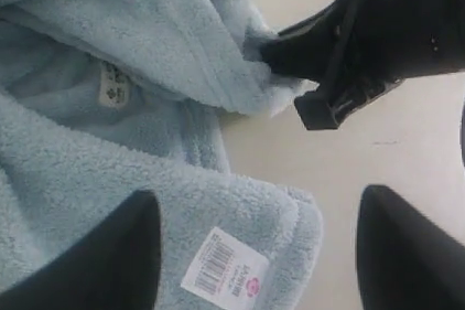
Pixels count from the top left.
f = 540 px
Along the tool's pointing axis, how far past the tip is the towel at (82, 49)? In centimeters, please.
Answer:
about 17.8 centimeters
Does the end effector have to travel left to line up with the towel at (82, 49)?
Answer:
yes
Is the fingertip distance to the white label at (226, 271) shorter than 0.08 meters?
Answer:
no
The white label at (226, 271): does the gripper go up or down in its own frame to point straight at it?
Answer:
down
